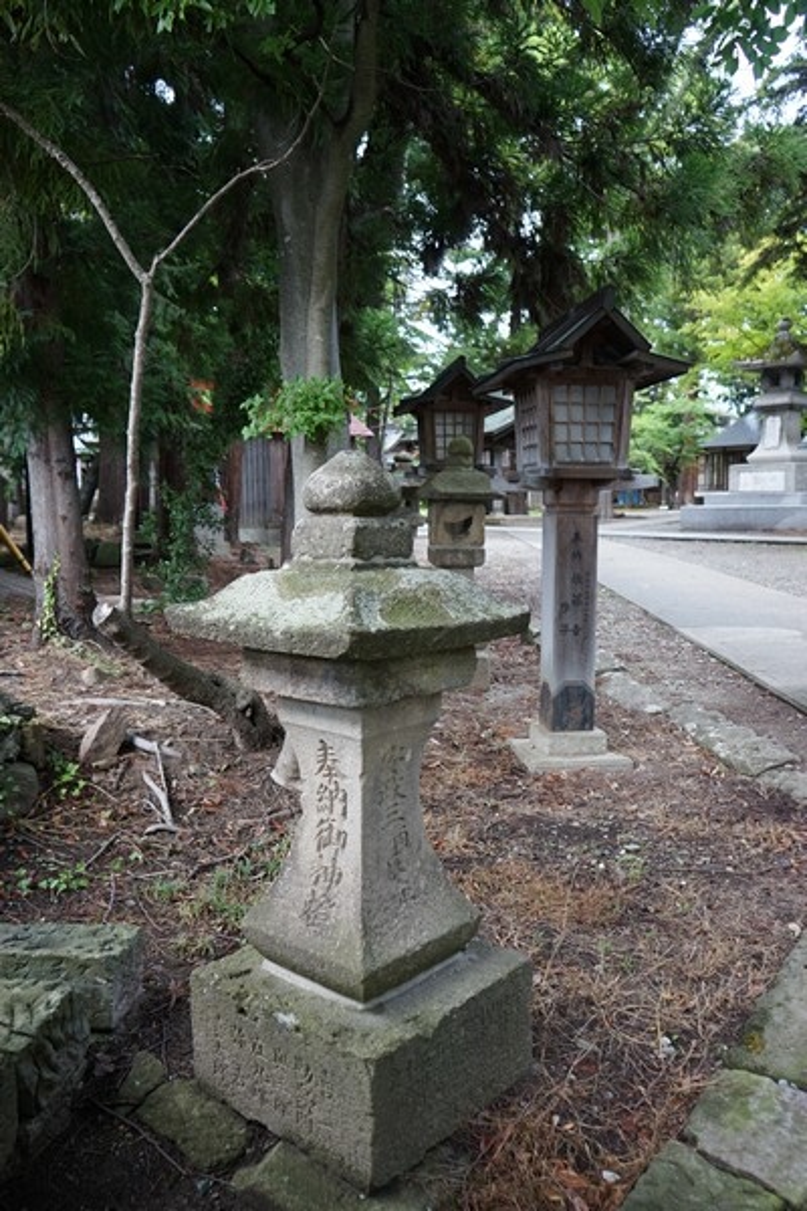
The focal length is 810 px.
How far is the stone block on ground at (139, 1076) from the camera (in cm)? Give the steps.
Edges: (152, 1053), (125, 1108)
Physical size ≈ 16.5 cm
Apparent size = √((152 − 125)² + (1108 − 1053)²) = 61 px
Distance = focal length × physical size / apparent size = 810 × 16.5 / 61 = 219.1 cm
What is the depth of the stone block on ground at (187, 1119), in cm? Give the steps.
Edges: (155, 1088), (238, 1160)
Physical size ≈ 28.3 cm
Apparent size = √((238 − 155)² + (1160 − 1088)²) = 110 px
Distance = focal length × physical size / apparent size = 810 × 28.3 / 110 = 208.4 cm
